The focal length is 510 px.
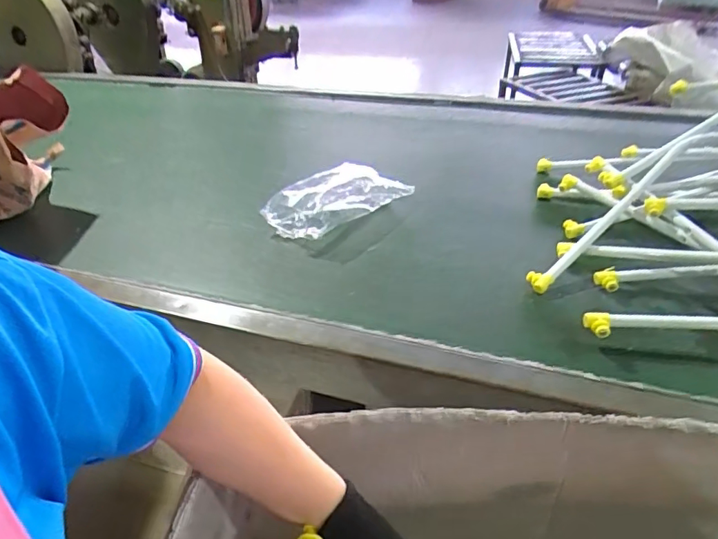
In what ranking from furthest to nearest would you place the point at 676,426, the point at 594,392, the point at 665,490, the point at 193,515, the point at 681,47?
1. the point at 681,47
2. the point at 594,392
3. the point at 665,490
4. the point at 676,426
5. the point at 193,515

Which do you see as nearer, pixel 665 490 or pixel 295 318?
pixel 665 490

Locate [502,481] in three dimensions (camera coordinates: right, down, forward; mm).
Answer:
(146, 217, 527)

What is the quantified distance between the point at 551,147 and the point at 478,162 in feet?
0.63

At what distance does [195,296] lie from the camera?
819mm

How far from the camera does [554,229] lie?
987 mm

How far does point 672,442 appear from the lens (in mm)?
483

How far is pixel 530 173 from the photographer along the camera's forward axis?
1176 mm

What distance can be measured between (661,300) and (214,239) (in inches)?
30.67

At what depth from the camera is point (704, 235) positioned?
0.81 m

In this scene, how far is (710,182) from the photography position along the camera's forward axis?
94.1 centimetres

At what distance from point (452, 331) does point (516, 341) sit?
3.46 inches

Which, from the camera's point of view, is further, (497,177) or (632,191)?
(497,177)

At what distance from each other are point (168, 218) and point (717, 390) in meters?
0.98

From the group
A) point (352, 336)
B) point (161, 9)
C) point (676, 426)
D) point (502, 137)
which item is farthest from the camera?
point (161, 9)

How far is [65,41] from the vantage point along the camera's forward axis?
1.94 metres

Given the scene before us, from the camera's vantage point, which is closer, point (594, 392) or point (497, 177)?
point (594, 392)

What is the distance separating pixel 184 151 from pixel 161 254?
0.41m

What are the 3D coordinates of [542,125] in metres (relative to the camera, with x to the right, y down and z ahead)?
(0.450, -0.354, 1.270)

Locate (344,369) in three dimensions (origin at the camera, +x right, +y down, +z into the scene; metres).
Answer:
(-0.021, 0.143, 0.723)

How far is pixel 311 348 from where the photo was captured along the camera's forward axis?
2.361 feet

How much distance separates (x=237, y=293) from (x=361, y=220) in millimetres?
306

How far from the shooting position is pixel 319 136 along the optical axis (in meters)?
1.48
